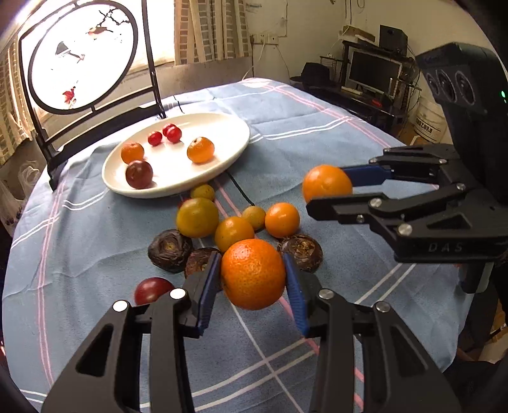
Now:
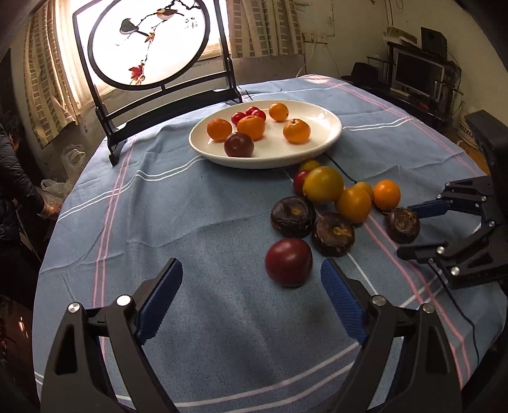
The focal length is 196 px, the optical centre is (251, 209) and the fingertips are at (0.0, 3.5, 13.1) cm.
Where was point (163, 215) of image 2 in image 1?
[80, 246]
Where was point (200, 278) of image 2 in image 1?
[97, 308]
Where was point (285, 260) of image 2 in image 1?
[146, 299]
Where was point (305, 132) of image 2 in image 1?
[209, 150]
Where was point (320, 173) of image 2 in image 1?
[193, 206]
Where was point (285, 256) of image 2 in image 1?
[143, 297]
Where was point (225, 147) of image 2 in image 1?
[126, 177]
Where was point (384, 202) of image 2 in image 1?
[275, 230]
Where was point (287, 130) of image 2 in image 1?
[189, 151]
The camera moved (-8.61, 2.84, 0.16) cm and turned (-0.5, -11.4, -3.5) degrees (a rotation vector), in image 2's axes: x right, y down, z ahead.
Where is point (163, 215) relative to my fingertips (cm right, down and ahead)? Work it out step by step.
In image 1: (80, 246)
Lens distortion: too large to triangulate
Depth ≈ 22.6 cm
Right of the camera ≈ -10.9 cm
Down from the camera ≈ 0.8 cm
From the fingertips = (right, down, depth) - fingertips = (-10.9, 0.8, 22.6) - (0.0, 3.5, 13.1) = (-10.9, -2.7, 9.5) cm
Between the fingers? no
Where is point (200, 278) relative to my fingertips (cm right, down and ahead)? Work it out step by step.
In image 1: (97, 308)
Lens distortion: too large to triangulate
Depth ≈ 16.5 cm
Right of the camera ≈ -4.6 cm
Down from the camera ≈ 6.3 cm
From the fingertips = (right, down, depth) - fingertips = (-4.6, 6.3, 16.5) - (0.0, 3.5, 13.1) = (-4.6, 2.8, 3.4) cm
Between the fingers? no
